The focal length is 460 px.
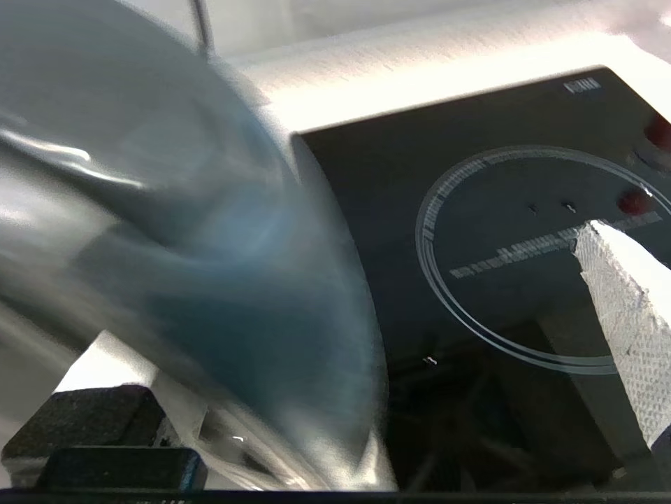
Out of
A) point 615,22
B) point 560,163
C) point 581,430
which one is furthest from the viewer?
point 615,22

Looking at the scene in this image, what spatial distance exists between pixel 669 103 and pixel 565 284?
0.246 m

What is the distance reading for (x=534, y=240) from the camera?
30.4 centimetres

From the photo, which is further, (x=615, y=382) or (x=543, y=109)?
(x=543, y=109)

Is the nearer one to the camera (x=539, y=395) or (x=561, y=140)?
(x=539, y=395)

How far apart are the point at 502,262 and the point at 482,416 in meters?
0.105

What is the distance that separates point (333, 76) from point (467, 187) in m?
0.179

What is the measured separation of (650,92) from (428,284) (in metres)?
0.308

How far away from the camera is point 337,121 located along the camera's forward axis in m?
0.396

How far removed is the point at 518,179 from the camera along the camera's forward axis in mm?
339

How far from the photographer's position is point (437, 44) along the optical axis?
1.439 ft

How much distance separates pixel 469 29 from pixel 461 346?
1.089 ft

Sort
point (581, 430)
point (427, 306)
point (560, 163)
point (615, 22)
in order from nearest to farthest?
point (581, 430), point (427, 306), point (560, 163), point (615, 22)

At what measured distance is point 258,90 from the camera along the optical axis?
427 mm

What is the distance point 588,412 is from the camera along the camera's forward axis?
233mm

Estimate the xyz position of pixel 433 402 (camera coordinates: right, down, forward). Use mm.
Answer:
(53, 82, 244)

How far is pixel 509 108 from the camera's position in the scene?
39.0 centimetres

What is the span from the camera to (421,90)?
41.6 centimetres

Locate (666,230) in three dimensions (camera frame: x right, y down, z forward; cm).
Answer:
(23.2, -1.5, 30.0)

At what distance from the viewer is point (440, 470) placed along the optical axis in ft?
0.732

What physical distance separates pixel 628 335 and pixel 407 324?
0.605 feet

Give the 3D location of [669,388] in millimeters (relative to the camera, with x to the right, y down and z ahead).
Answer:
(62, 25, 79)

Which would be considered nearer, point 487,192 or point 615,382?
point 615,382
